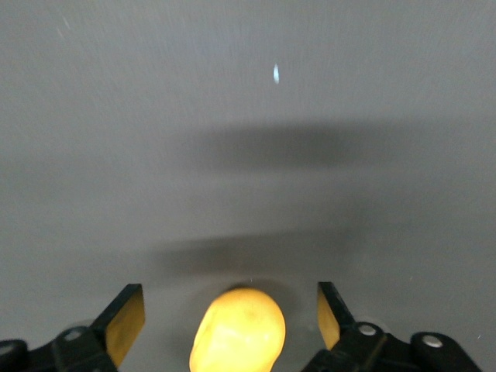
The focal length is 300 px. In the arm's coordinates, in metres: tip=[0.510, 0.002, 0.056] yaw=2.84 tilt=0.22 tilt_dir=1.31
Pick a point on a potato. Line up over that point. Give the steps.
Potato: at (236, 332)
Going straight down, the gripper lands at: (235, 245)
Gap right in the image: about 0.001 m
Gap up in the image: about -0.049 m
Image right, in the arm's axes = (cos(yaw), sin(yaw)) = (cos(2.84), sin(2.84)) = (-0.955, 0.297)
Image up, in the arm's axes = (-sin(yaw), cos(yaw)) = (-0.297, -0.955)
Move = gap right * image right + gap up * image up = 0.001 * (-0.955, 0.297) + (-0.049) * (-0.297, -0.955) = (0.014, 0.047) m
New position = tip + move = (0.510, 0.002) + (0.014, 0.047) = (0.524, 0.049) m
Distance to move = sqrt(0.014^2 + 0.047^2) = 0.049 m
Lined up already (within 0.02 m)? 0.049 >= 0.02, so no
